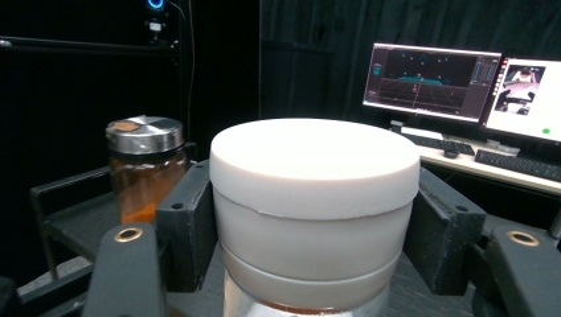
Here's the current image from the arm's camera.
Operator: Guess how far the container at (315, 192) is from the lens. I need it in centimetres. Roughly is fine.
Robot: Estimated at 6 cm.
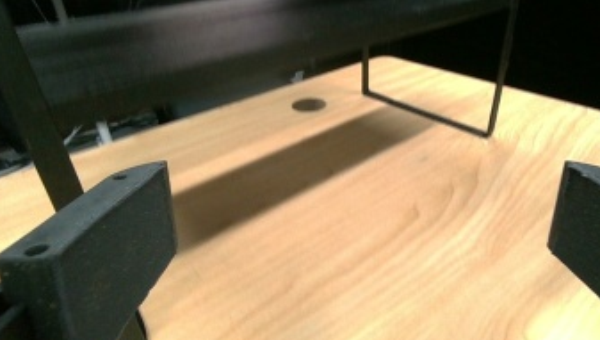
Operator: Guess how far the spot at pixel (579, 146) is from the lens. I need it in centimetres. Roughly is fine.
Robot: Estimated at 29 cm.
